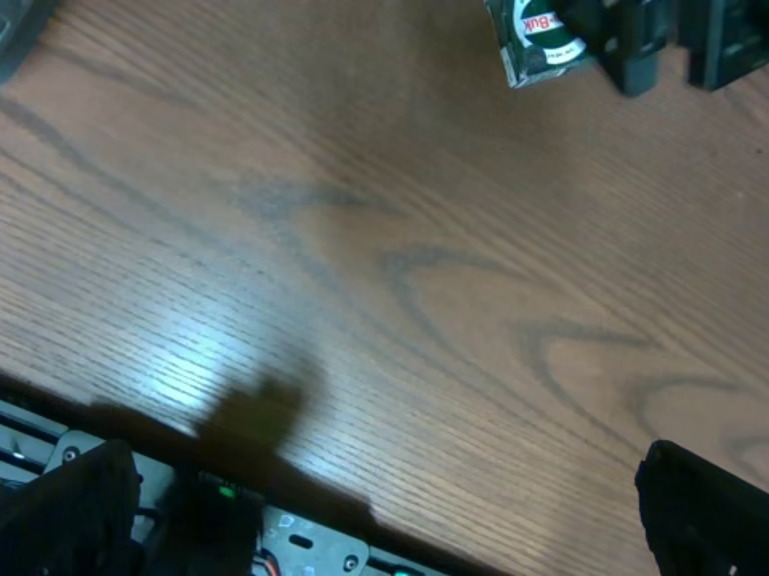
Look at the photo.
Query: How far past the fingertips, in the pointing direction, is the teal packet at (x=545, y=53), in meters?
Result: It's 0.287 meters.
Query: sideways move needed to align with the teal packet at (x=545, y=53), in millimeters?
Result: Approximately 102 millimeters to the right.
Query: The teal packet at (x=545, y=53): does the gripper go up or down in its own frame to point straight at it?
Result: It's up in the gripper's frame.
